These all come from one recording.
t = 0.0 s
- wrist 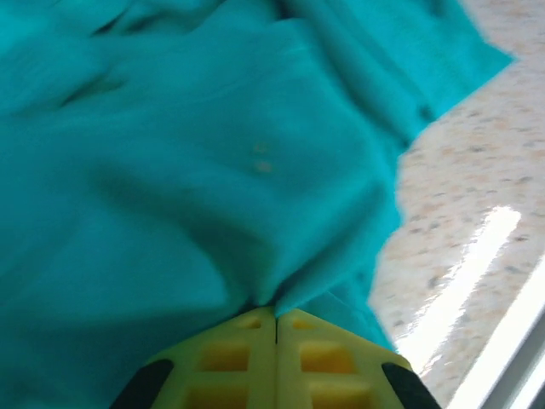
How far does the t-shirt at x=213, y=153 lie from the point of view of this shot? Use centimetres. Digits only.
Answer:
11.1
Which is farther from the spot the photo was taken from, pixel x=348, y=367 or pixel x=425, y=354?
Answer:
pixel x=425, y=354
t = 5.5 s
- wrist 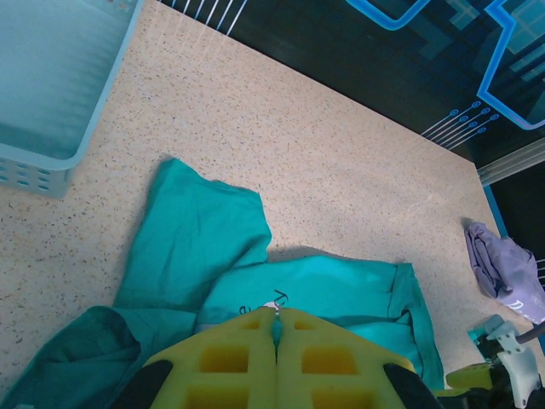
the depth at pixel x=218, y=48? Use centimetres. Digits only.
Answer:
51.3
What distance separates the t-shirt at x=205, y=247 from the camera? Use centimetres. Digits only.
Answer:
34.7
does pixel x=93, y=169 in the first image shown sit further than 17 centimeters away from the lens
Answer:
no
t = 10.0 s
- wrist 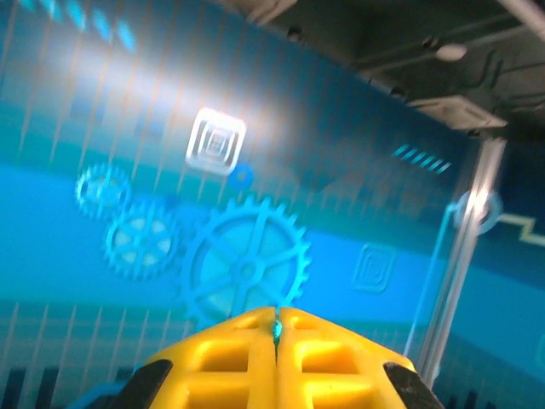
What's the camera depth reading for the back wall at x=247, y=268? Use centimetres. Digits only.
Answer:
64.7
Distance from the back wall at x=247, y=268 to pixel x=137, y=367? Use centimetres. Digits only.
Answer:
25.8
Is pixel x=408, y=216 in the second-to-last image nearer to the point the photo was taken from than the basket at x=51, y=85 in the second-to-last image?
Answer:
no
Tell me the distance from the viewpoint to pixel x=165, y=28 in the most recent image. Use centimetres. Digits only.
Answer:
51.4
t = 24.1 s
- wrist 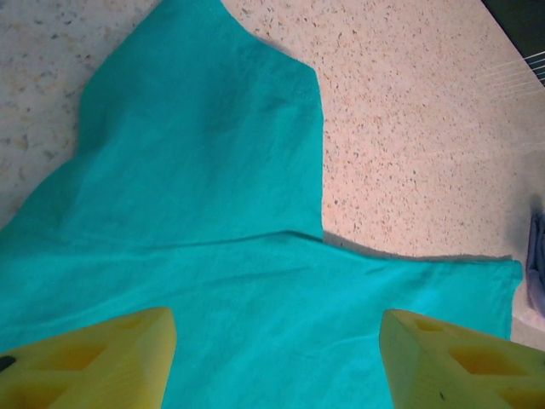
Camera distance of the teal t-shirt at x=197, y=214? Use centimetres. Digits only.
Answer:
16.8
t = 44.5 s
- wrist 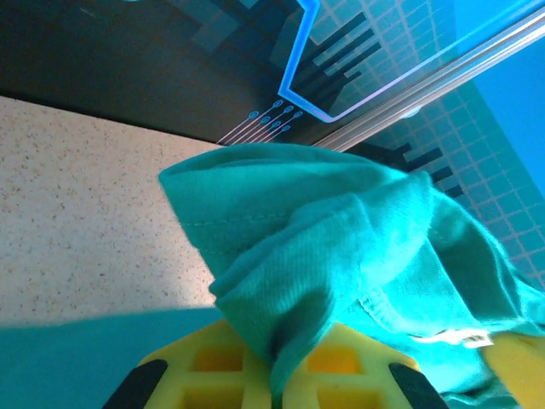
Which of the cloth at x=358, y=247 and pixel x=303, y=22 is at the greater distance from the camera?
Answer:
pixel x=303, y=22
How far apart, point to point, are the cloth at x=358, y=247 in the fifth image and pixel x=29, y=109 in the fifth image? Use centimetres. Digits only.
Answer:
37.2
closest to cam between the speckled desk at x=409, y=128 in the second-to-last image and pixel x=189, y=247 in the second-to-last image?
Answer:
pixel x=189, y=247 in the second-to-last image
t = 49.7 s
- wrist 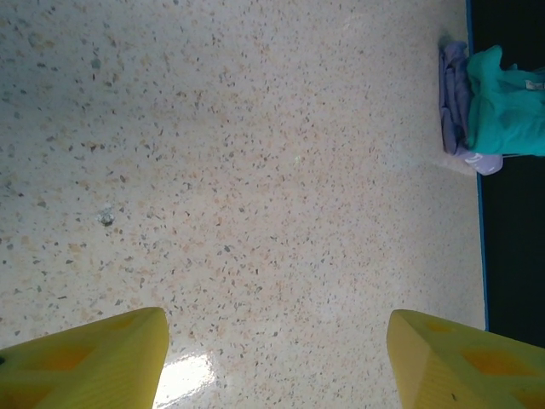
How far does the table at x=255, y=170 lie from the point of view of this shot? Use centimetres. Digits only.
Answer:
22.1
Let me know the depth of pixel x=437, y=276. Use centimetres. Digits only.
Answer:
44.5
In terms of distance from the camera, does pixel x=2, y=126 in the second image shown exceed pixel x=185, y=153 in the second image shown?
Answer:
no
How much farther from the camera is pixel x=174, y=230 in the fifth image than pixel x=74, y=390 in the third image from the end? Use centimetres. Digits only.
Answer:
34.6
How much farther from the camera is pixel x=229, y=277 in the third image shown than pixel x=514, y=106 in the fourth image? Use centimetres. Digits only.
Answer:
16.2
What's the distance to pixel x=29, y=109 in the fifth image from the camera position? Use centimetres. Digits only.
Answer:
31.8
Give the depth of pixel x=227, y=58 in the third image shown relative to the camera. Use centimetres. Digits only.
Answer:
56.4
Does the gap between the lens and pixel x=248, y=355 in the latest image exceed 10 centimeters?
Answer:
yes
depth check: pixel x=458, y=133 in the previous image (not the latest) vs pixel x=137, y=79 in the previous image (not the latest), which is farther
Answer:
pixel x=458, y=133 in the previous image (not the latest)
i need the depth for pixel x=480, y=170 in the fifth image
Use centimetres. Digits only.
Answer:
62.9
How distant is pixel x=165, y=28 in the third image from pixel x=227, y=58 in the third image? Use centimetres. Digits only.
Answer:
10.7
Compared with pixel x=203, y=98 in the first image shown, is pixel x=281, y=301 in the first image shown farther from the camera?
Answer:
no
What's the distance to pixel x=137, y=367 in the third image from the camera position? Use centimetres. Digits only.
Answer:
57.9
